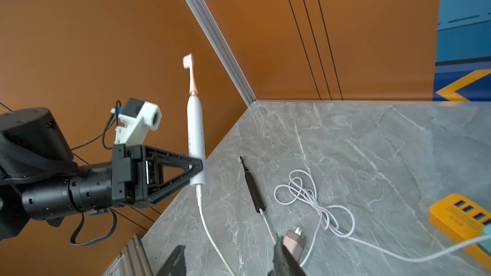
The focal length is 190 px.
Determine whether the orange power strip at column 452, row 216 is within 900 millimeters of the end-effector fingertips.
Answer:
yes
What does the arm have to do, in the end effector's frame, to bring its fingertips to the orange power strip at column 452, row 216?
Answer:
right by 320 millimeters, down by 117 millimeters and forward by 143 millimeters
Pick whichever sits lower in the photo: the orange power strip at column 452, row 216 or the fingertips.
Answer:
the fingertips
